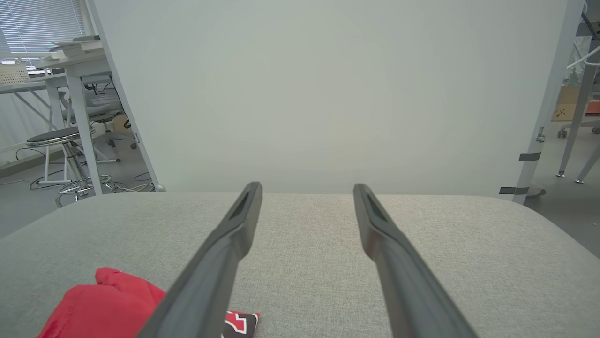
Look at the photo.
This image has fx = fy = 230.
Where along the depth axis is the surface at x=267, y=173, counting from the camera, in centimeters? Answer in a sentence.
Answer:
I'd estimate 76.0 cm.
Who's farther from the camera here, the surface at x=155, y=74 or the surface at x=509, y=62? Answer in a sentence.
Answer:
The surface at x=155, y=74, it's more distant.
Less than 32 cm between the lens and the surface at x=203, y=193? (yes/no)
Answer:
no
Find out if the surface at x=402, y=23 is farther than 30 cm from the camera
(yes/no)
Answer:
yes
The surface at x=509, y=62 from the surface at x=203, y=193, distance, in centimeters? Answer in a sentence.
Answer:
That's roughly 74.2 cm.
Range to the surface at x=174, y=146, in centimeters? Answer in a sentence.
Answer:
I'd say 82.0 cm.
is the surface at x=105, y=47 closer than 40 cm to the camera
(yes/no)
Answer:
no
